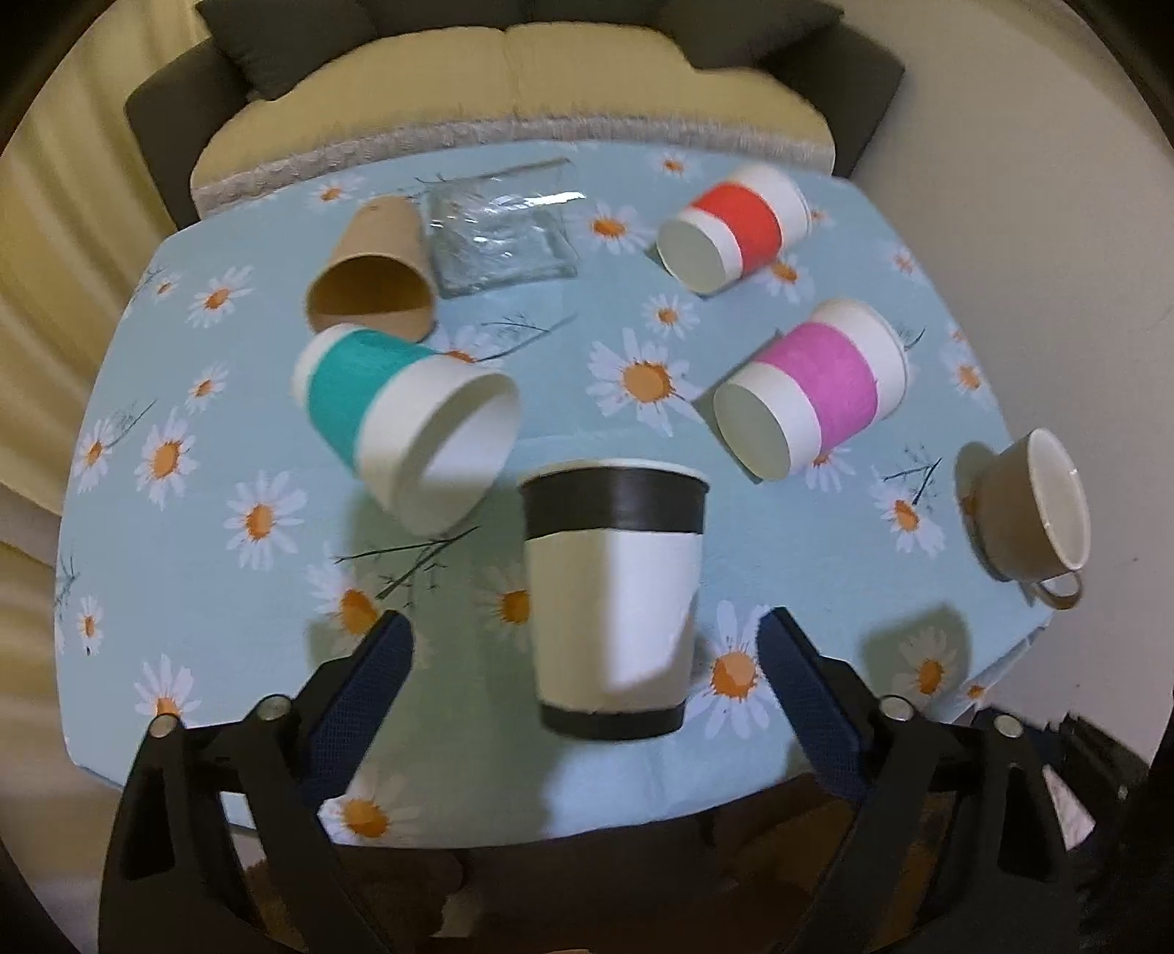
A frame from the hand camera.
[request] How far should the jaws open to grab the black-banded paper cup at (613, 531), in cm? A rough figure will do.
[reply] ~6 centimetres.
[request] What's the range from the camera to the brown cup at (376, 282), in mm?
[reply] ~204 millimetres.
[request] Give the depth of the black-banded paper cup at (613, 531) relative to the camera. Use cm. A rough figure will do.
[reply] ~14 centimetres.
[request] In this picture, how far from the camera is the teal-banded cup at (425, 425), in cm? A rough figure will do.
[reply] ~14 centimetres.
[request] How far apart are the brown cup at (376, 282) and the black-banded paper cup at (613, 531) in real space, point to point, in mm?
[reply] ~185 millimetres.
